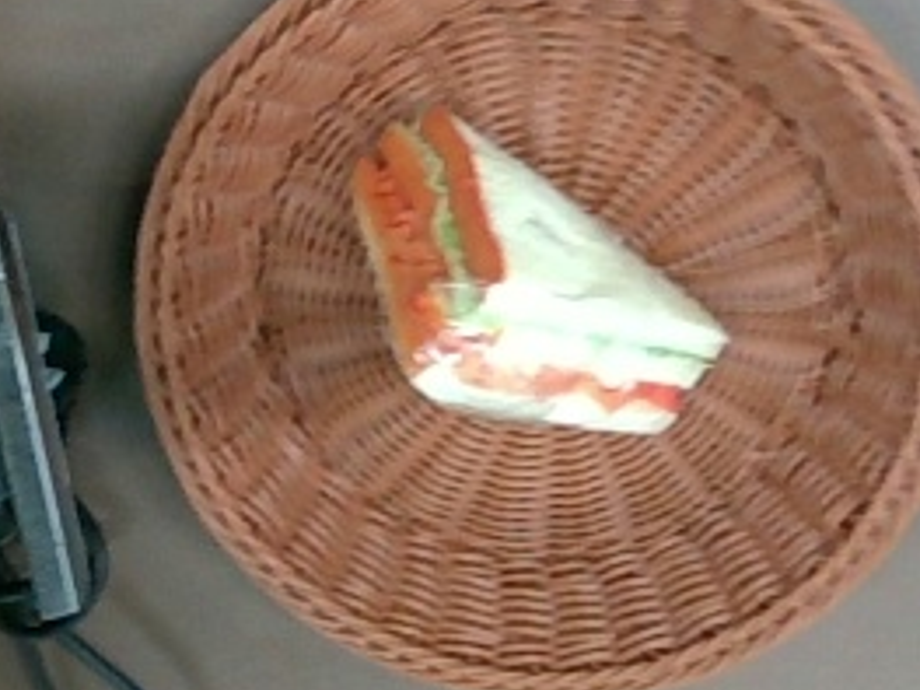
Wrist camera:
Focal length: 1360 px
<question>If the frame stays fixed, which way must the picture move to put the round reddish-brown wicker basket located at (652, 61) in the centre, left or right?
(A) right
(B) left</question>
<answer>B</answer>
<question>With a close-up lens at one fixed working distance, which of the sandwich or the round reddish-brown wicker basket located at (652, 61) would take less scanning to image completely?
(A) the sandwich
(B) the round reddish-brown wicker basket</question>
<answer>A</answer>
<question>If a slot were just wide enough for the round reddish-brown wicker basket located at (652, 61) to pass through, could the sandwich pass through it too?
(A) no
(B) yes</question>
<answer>B</answer>
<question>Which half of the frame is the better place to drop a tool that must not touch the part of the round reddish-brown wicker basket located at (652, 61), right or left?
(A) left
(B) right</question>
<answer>A</answer>
